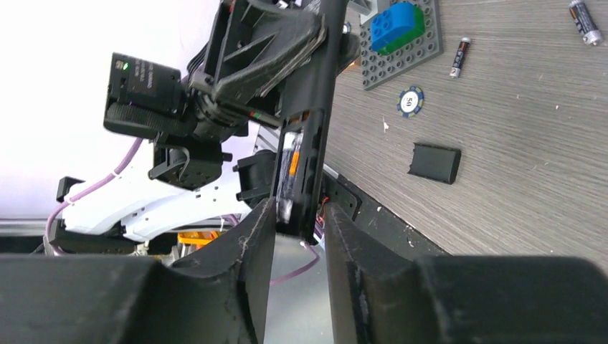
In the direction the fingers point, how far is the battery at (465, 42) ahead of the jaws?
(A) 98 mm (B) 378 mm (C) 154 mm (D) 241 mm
(D) 241 mm
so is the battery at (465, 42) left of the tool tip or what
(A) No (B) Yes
(A) No
